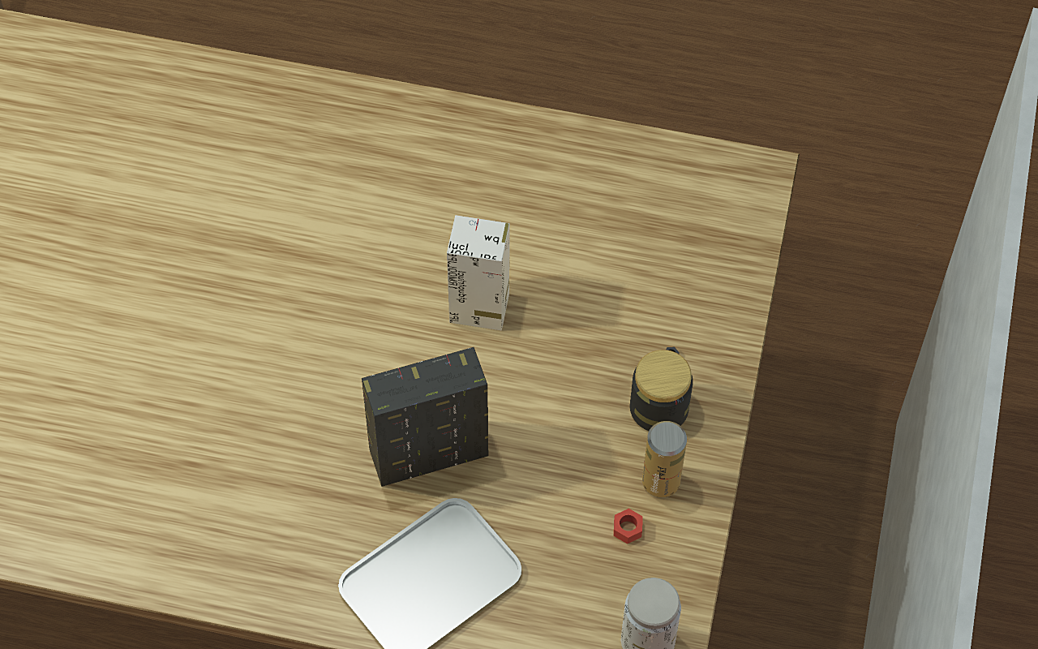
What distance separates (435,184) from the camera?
3327 mm

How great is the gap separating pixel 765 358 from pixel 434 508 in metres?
1.199

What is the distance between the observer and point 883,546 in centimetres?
377.6

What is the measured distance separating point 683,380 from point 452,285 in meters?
0.353

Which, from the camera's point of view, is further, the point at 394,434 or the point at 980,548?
the point at 394,434

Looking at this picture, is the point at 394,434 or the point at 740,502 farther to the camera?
the point at 740,502

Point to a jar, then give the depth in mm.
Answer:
(661, 389), 3033 mm

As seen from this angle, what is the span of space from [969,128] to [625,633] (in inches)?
71.33

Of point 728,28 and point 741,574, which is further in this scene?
point 728,28

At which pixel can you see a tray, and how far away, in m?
(430, 578), 2.997 m

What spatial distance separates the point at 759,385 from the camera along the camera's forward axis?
404.8cm

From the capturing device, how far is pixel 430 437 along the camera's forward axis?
9.814 feet

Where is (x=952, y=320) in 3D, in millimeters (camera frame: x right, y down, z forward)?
(646, -7, 3298)

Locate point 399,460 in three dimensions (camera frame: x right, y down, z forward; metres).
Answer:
(-0.163, 0.185, 3.019)

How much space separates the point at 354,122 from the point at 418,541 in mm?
714

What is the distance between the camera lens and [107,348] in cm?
317.9

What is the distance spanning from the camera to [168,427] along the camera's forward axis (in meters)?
3.114

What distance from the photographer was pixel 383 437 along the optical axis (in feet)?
9.675

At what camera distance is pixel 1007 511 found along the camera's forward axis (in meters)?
3.922
